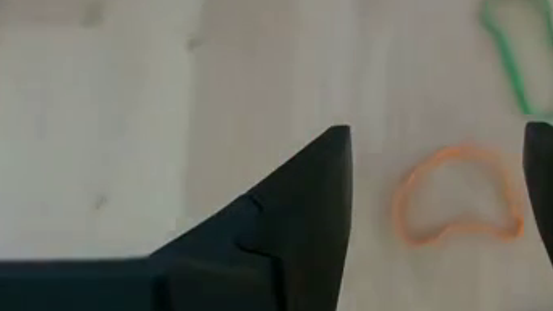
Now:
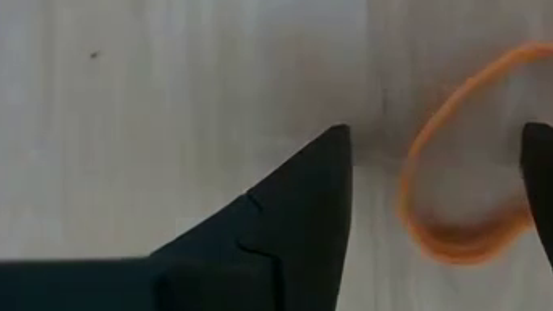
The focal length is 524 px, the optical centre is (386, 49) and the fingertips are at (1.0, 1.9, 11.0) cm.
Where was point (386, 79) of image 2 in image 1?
[388, 168]
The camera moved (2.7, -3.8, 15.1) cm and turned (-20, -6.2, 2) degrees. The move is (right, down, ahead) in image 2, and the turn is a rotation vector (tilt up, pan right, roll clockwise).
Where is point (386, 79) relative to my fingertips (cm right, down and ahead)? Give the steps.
In image 1: (388, 168)
Lens distortion: small
Without the rotation = (388, 168) rotated by (20, 6.2, -2) degrees = (446, -18)
Shift in y = -18 - 79 = -97 px
Pixels from centre = -18 - 49 = -67 px
Depth = (focal length * move down - pixels from centre * move ahead) / shift = (524 * (-3.8) - (-67) * 15.1) / (-97) = (-1991.2 - (-1011.7)) / (-97) = -979.5 / (-97) = 10.1 cm
Right of the camera = (x - centre x) * depth / focal length = (386 - 386) * 10.1 / 524 = 0.0 cm
Down from the camera = (y - centre y) * depth / focal length = (79 - 49) * 10.1 / 524 = 0.6 cm
Offset = (right, down, depth) - fingertips = (0.0, 0.6, 10.1) - (1.0, 1.9, 11.0) = (-1.0, -1.3, -0.9) cm
Between the fingers? maybe
